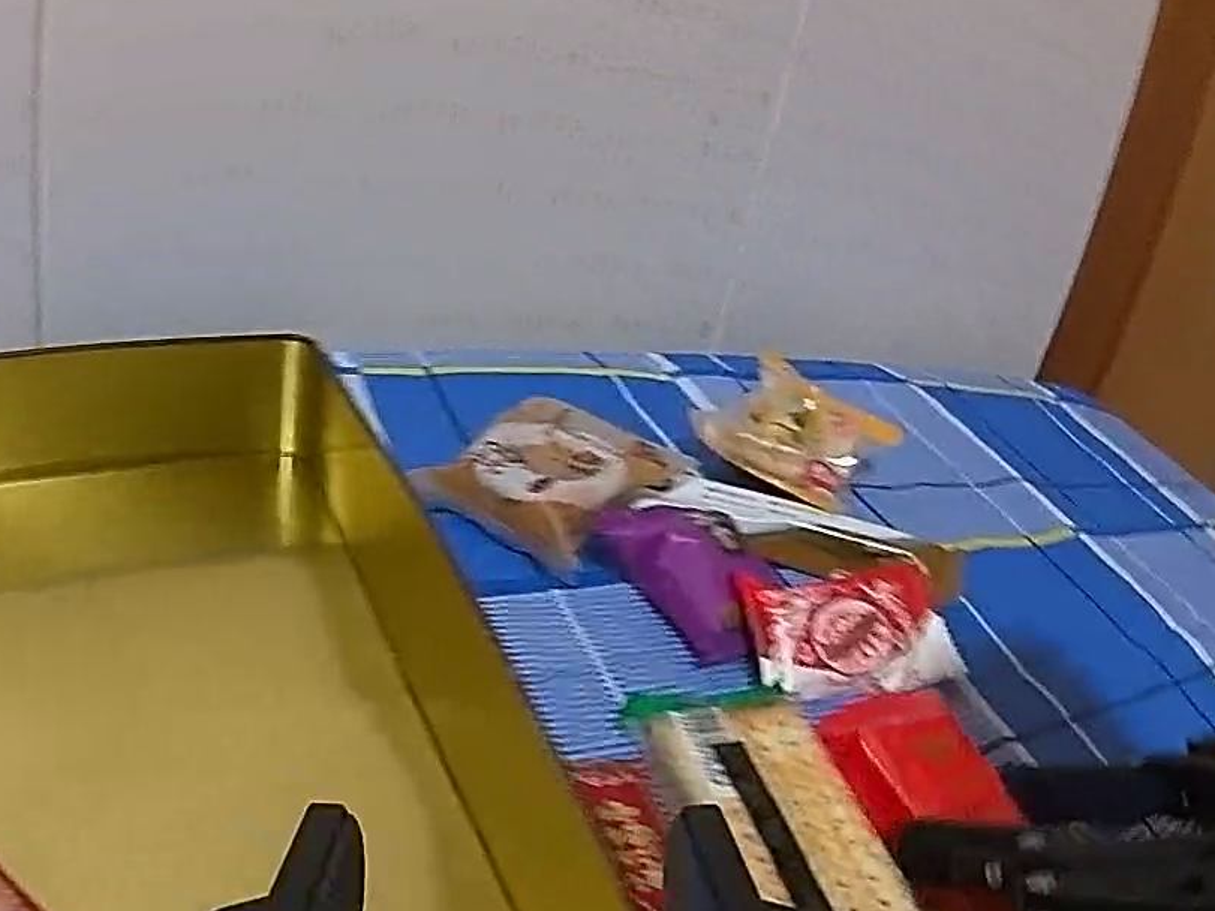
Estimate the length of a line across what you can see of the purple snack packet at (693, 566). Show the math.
Actual size: about 3.7 cm
Endpoints: (653, 603), (733, 531)
Size in the image = sqrt((733 - 653)^2 + (603 - 531)^2) = 108 px
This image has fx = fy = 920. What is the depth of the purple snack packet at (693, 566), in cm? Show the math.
Depth = focal length * actual size / size in the image = 920 * 3.7 / 108 = 31.5 cm
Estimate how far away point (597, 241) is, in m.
0.49
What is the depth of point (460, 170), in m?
0.43
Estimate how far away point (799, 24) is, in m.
0.44
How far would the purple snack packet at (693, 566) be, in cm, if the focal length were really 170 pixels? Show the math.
Depth = focal length * actual size / size in the image = 170 * 3.7 / 108 = 5.8 cm
